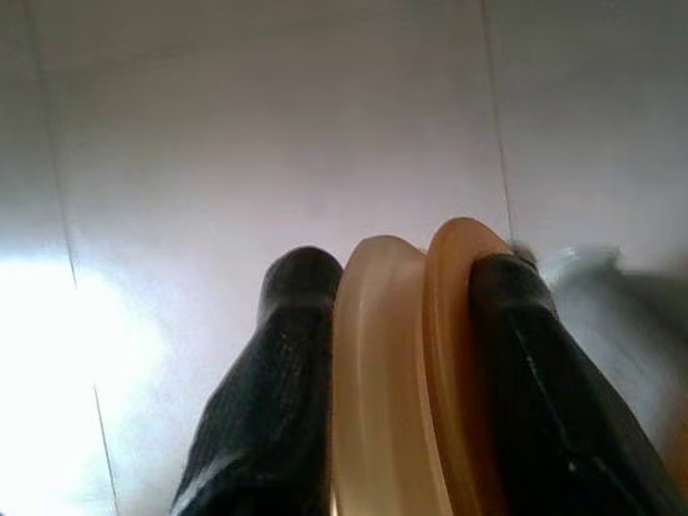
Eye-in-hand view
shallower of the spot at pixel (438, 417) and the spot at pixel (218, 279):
The spot at pixel (438, 417).
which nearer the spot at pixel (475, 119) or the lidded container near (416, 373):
The lidded container near (416, 373).
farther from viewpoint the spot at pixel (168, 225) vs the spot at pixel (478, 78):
The spot at pixel (168, 225).
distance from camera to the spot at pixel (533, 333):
7.0 cm.
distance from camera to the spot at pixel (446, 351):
7.6 cm.
